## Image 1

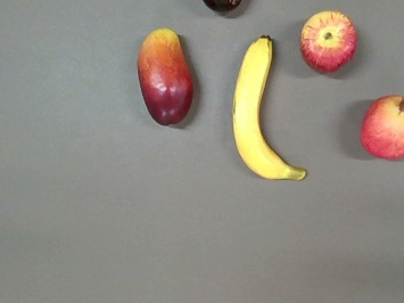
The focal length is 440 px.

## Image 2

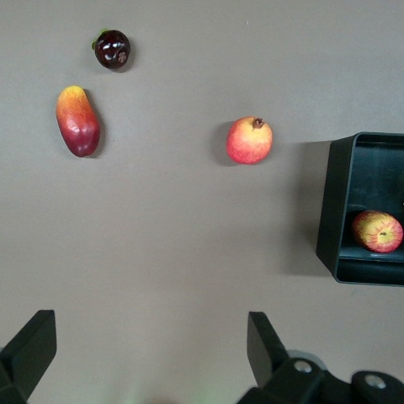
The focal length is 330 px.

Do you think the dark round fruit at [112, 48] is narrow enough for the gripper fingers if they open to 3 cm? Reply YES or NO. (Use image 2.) NO
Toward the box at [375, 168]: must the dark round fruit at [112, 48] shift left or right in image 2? right
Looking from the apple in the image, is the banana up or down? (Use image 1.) down
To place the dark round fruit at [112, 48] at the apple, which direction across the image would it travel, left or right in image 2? right
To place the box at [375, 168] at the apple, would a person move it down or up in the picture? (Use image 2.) down
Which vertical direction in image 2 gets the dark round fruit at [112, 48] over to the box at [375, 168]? down
